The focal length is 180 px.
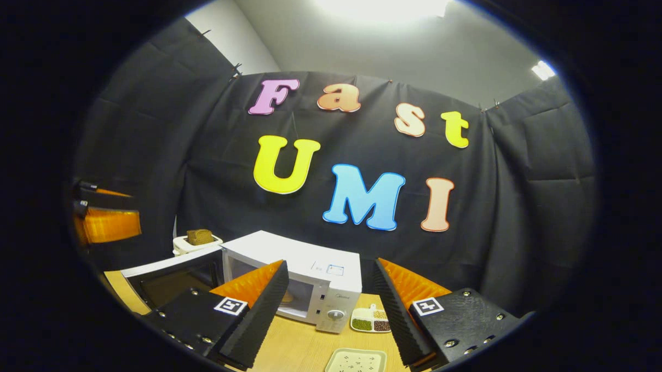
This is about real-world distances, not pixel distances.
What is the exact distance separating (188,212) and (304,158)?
2.321 feet

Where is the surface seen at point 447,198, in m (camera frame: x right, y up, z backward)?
(0.579, -0.067, -0.732)

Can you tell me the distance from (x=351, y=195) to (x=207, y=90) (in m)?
1.20

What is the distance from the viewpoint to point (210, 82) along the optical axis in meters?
0.78

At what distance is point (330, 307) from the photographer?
0.33m

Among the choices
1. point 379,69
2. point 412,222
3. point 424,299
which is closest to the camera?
point 424,299

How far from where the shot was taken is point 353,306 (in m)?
0.32

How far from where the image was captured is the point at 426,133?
31.22 inches

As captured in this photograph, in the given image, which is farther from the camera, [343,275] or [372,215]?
[372,215]

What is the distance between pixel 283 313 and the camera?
1.240 ft

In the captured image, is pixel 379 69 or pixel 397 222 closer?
pixel 397 222

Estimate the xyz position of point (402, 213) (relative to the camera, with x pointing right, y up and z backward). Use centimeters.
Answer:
(32.7, -14.3, -74.7)

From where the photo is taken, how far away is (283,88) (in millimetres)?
849

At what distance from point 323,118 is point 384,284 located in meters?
0.87

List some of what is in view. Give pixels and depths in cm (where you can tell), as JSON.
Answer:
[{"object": "speckled square plate", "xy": [355, 364]}, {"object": "microwave", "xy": [304, 273], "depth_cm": 36.9}]

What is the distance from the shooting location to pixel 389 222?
74.8 cm

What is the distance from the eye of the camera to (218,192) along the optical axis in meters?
0.78

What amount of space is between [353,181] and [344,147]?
7.55 inches
